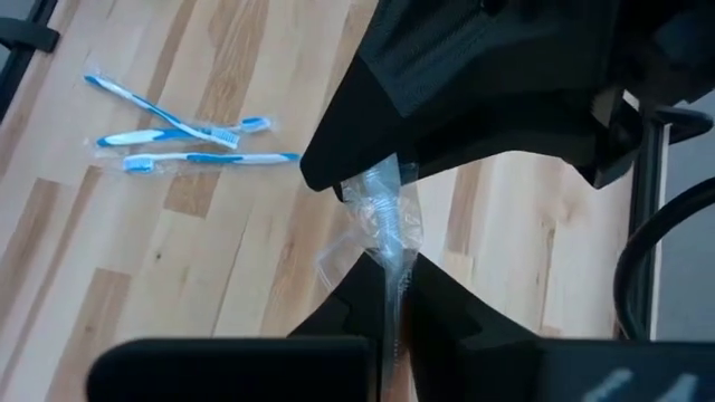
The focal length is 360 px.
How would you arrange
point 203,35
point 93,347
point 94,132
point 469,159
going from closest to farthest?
1. point 469,159
2. point 93,347
3. point 94,132
4. point 203,35

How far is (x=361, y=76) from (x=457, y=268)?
0.351 metres

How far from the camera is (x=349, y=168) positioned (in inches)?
3.87

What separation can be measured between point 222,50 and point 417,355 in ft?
1.436

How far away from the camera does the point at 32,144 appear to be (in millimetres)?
380

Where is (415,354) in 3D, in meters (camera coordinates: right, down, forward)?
(0.013, 0.035, 0.082)

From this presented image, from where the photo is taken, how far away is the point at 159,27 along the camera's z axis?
1.375ft

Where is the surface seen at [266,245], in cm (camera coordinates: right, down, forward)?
(-9.8, 4.6, 39.1)

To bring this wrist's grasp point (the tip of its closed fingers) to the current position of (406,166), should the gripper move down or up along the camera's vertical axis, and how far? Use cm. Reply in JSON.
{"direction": "up", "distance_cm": 2.9}

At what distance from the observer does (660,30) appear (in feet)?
0.261

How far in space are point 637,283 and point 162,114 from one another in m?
0.573

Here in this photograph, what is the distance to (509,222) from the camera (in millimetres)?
427

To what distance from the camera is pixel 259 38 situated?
1.414 feet

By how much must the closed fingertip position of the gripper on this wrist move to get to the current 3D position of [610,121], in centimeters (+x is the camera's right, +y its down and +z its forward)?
(7.3, -4.5, 0.9)

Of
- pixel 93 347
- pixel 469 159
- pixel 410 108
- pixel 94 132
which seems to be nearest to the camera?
pixel 410 108

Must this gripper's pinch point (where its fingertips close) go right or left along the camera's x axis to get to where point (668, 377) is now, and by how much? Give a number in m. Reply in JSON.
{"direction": "right", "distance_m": 0.020}

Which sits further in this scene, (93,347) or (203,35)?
(203,35)

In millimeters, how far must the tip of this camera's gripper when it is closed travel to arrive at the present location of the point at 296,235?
298

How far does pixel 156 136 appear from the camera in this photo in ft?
1.286

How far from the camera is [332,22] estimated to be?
0.446 m

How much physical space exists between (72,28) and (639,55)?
20.89 inches

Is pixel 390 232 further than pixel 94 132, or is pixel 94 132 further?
pixel 94 132

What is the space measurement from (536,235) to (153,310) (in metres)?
0.430

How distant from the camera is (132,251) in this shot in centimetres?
37.3

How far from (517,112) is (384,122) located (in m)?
0.040

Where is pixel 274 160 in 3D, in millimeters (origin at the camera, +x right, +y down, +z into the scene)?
(-93, -47, 406)

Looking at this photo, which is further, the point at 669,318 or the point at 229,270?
the point at 669,318
